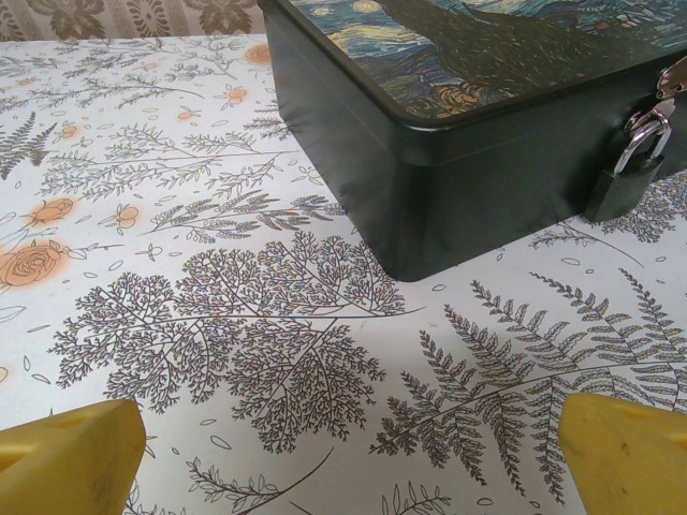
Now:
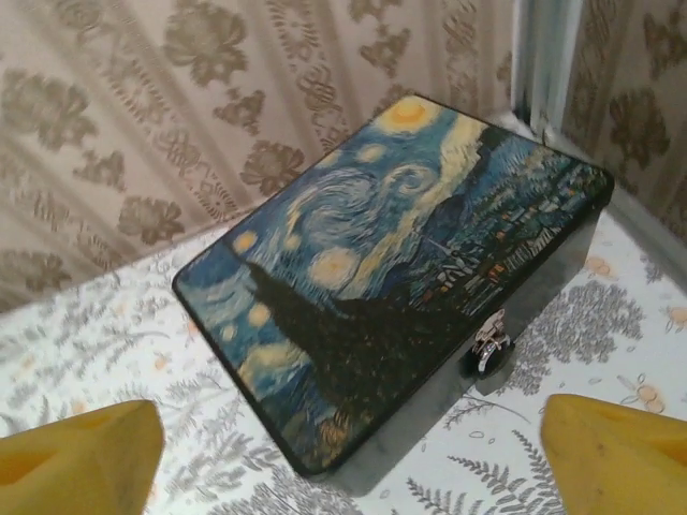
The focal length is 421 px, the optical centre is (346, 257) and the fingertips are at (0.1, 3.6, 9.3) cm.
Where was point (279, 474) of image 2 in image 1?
[303, 239]
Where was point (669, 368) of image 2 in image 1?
out of view
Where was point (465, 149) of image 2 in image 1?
out of view
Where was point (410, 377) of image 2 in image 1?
[575, 75]
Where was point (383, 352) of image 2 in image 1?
[537, 52]
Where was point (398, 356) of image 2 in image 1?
[559, 58]
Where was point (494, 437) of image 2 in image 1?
[593, 268]
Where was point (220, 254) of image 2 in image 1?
out of view
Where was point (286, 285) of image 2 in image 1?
out of view
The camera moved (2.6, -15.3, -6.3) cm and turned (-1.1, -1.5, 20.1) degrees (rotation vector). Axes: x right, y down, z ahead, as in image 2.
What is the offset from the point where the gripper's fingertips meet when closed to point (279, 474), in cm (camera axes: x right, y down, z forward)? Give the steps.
Same point in image 1: (303, 239)
Lens distortion: small
Corrected for the turn = (303, 239) rotated by (1.1, 1.5, -20.1) degrees = (309, 245)
Parallax in y = 245 − 474 = -229 px
Pixels from centre = 245 − 257 = -12 px
Depth = (focal length × move down − pixels from centre × move ahead) / parallax = (421 × (-15.3) − (-12) × (-6.3)) / (-229) = (-6441.3 − 75.6) / (-229) = -6516.9 / (-229) = 28.5 cm
Right of the camera ≈ -4.6 cm
Down from the camera ≈ 14.9 cm
From the fingertips = (right, down, depth) − fingertips = (-4.6, 14.9, 28.5) − (0.1, 3.6, 9.3) = (-4.7, 11.3, 19.2) cm
Between the fingers? no
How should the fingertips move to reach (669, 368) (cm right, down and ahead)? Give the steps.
Same point in image 1: out of view, so can't triangulate
Depth by eye ≈ 25.7 cm
Right of the camera ≈ 20.0 cm
Down from the camera ≈ 6.9 cm
From the fingertips = (right, down, depth) − fingertips = (20.0, 6.9, 25.7) − (0.1, 3.6, 9.3) = (19.9, 3.3, 16.4) cm
Between the fingers? no
